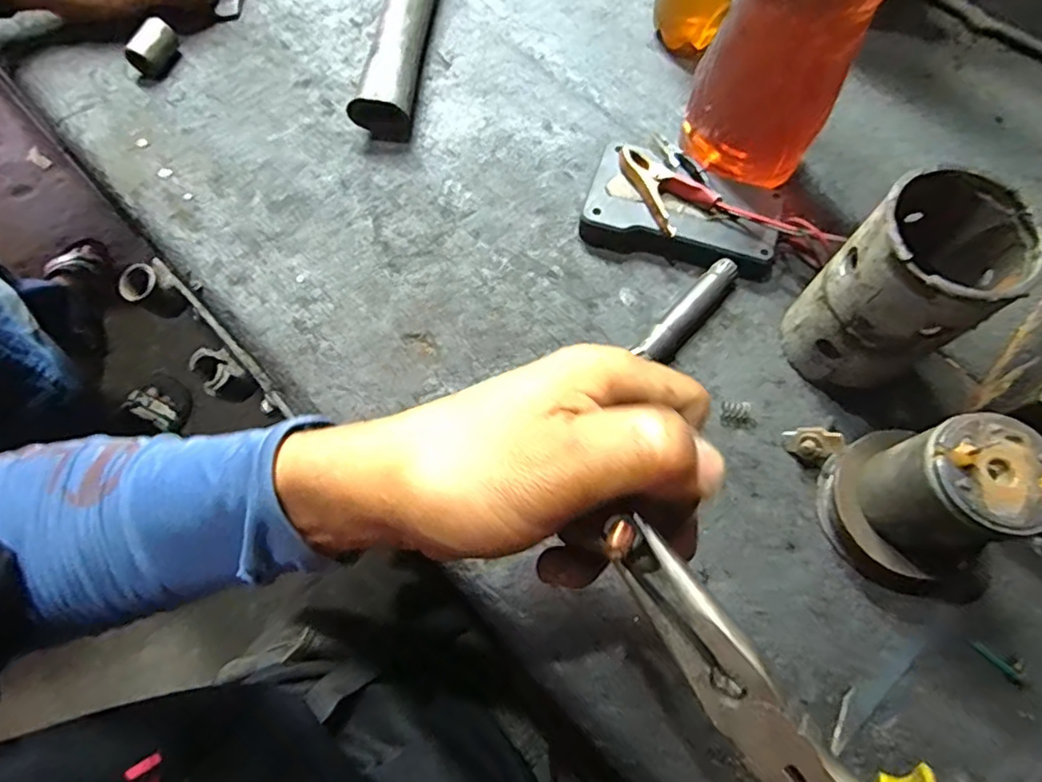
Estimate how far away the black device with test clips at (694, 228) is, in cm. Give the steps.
Endpoints: (589, 190), (777, 236)
Actual span ~ 12.1 cm
Span in pixels = sqrt((777 - 589)**2 + (236 - 190)**2) = 194 px
Focal length ~ 580 px
Depth = focal length * actual span / span in pixels = 580 * 12.1 / 194 = 36.2 cm
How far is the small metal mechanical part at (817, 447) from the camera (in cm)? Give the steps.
Endpoints: (783, 446), (846, 442)
Actual span ~ 3.3 cm
Span in pixels = sqrt((846 - 783)**2 + (446 - 442)**2) = 63 px
Depth = focal length * actual span / span in pixels = 580 * 3.3 / 63 = 30.4 cm
